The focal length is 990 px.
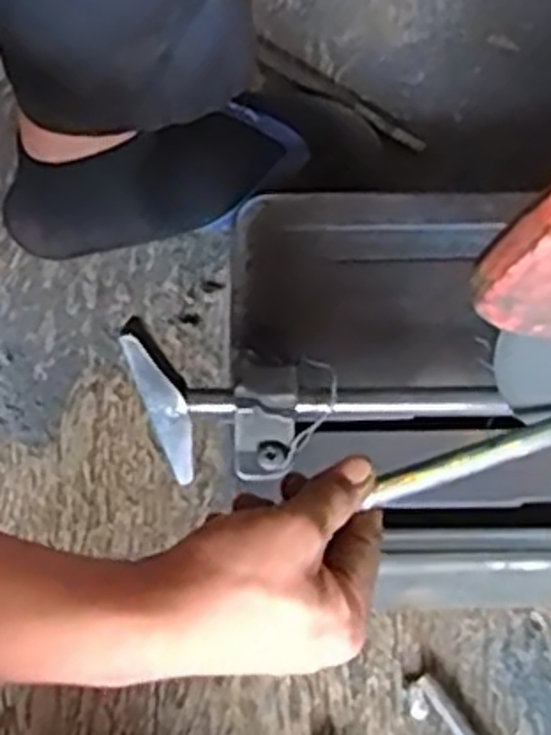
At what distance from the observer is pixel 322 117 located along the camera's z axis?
73.9cm

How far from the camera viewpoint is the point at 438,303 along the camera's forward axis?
0.629 metres

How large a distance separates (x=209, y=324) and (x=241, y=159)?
0.366 feet

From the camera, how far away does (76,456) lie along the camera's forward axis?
0.651m

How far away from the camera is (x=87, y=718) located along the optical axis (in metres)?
0.582

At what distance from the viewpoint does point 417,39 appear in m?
0.798

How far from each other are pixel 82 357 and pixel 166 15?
26.8 cm

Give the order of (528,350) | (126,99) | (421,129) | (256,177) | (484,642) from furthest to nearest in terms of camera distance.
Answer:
(421,129), (256,177), (484,642), (126,99), (528,350)

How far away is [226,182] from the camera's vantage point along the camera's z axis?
0.667 meters

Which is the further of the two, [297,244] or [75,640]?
[297,244]

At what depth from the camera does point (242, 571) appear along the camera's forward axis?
0.357m

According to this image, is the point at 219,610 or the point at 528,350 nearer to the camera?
the point at 219,610

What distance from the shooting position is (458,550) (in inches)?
22.27

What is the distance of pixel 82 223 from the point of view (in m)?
0.649

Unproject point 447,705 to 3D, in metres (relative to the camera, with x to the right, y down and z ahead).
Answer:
(0.104, 0.203, 0.585)

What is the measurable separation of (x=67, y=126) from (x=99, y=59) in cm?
9.4

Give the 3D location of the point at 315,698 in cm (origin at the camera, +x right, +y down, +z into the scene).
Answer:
(2.5, 20.3, 59.4)

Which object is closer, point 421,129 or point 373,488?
point 373,488

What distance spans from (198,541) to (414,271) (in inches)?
12.71

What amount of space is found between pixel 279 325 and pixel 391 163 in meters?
0.179

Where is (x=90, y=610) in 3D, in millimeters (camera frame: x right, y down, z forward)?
(-62, 81, 324)

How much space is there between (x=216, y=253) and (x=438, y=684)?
33.2cm

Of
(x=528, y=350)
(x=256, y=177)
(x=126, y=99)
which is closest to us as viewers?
(x=528, y=350)
